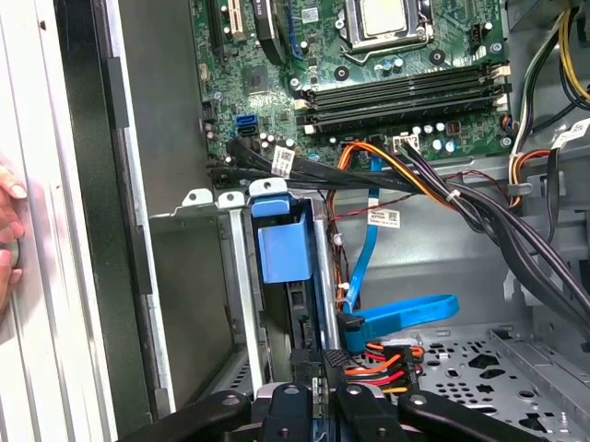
The spot at pixel (398,171) is how far from the camera? Use m. Leave out the unit.
=> 0.246
Estimate the distance from the camera to the spot at pixel (28,355). Use m. Leave out the unit.
=> 0.377
Next, the distance between the spot at pixel (175,50) and the spot at pixel (28,355). Use m. Leave out the unit.
=> 0.344
Quick one: the spot at pixel (398,65) nearer the lens than the spot at pixel (329,318)?
=> No.
Can you tell how far the spot at pixel (175,50) is from the camera? Use m. Leave out the unit.
=> 0.274
From this vantage point, how far off is the spot at pixel (542,45)? Use m. Leave out the unit.
=> 0.268
